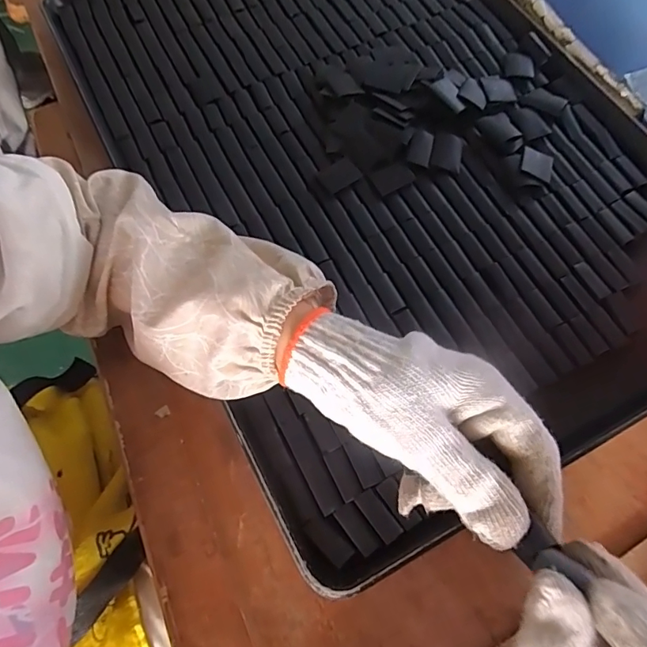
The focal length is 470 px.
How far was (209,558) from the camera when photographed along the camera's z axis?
30.6cm

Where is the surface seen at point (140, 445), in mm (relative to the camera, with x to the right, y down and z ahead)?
(-130, 88, 338)

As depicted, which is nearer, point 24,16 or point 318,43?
point 318,43

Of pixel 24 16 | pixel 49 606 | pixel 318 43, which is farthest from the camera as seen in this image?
pixel 24 16

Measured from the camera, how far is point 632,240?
1.183ft

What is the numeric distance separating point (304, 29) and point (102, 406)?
415 mm

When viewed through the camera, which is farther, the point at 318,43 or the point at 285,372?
the point at 318,43

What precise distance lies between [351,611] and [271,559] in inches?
2.25

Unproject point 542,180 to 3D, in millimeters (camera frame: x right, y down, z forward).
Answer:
(175, -112, 380)

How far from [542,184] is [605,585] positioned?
30.1 cm

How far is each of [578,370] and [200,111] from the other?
14.56 inches

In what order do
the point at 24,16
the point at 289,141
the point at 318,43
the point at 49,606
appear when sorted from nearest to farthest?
the point at 49,606
the point at 289,141
the point at 318,43
the point at 24,16

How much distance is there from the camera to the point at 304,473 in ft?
0.968

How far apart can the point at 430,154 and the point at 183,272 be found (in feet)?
0.747

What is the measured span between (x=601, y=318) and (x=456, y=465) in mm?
198

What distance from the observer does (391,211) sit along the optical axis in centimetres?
37.9

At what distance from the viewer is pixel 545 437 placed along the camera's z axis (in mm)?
215

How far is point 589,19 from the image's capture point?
0.473 metres

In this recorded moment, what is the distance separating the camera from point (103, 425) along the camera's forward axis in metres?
0.464

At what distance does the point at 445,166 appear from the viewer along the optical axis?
389 mm

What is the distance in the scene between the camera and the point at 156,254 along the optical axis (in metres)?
0.276

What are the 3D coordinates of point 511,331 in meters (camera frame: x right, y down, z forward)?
(0.133, 0.006, 0.332)

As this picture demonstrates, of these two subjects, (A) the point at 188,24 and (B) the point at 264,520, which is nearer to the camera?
(B) the point at 264,520
